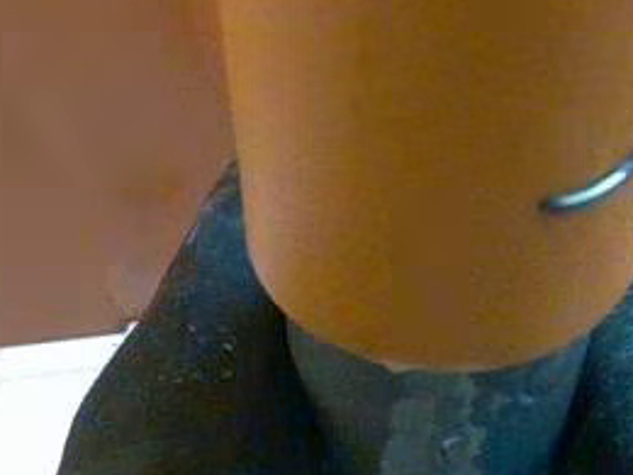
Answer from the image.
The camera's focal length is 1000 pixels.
[request] Pixel (1, 230) is how far from the camera? Round it.
[reply] 0.86 m
[request] Distance of pixel (434, 45) from the lens? Round it.
[reply] 0.05 m
[request] Is it pixel (215, 218) or pixel (556, 49) that's farther from the camera?
[reply] pixel (215, 218)
